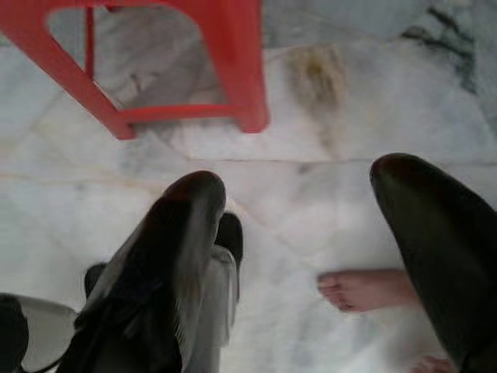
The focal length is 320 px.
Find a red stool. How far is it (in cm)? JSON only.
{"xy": [228, 23], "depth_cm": 30.9}
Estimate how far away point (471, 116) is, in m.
0.69
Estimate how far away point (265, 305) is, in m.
0.65
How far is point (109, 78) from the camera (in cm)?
68.2
